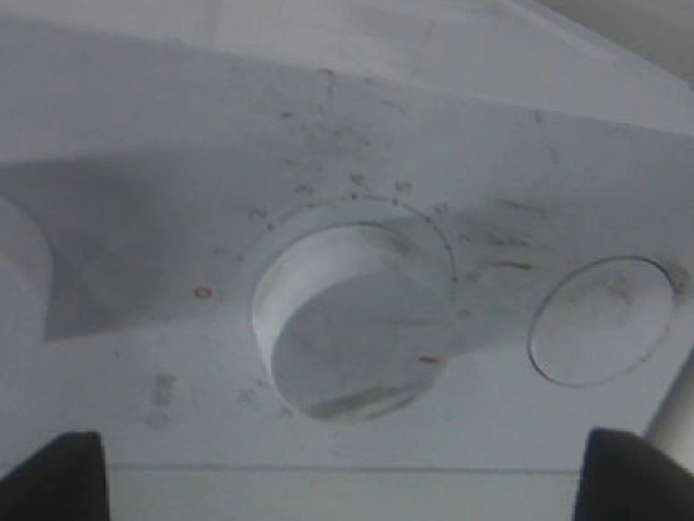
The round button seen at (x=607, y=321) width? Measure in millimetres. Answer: Just about 35 mm.
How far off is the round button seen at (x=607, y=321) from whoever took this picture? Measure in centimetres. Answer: About 18.7 cm.
